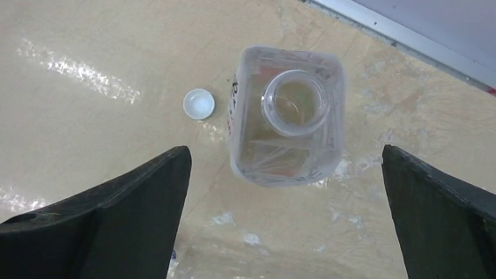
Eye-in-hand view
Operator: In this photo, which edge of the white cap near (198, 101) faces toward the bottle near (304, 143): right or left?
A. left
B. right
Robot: B. right
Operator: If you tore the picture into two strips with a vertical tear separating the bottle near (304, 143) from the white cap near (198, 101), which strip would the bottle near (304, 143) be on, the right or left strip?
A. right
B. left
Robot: A. right
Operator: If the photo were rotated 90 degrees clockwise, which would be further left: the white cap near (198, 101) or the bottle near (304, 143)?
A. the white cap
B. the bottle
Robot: B. the bottle
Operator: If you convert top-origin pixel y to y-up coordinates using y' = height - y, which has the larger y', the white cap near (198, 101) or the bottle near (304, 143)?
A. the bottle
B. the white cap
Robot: B. the white cap
